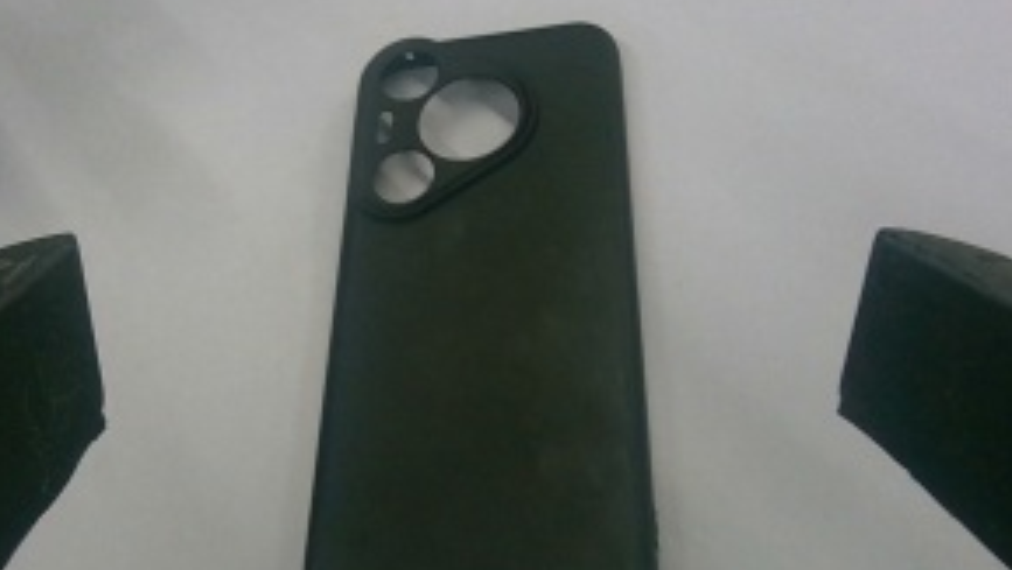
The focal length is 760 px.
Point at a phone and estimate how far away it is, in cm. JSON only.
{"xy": [488, 326], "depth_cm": 18.8}
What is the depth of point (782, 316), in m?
0.179
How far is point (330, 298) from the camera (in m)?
0.213
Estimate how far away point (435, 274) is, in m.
0.198
